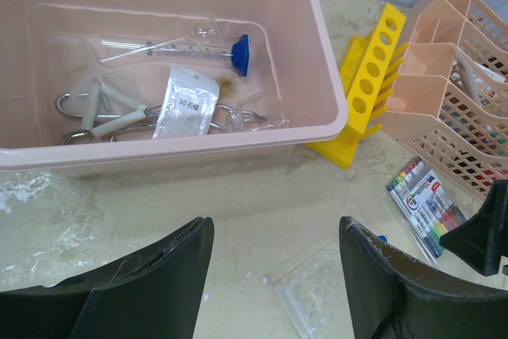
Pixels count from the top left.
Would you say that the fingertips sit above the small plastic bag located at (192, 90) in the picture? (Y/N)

N

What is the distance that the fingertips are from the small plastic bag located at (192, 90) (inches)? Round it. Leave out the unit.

10

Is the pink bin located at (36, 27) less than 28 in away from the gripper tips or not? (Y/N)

Y

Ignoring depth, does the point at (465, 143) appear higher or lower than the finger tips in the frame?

higher

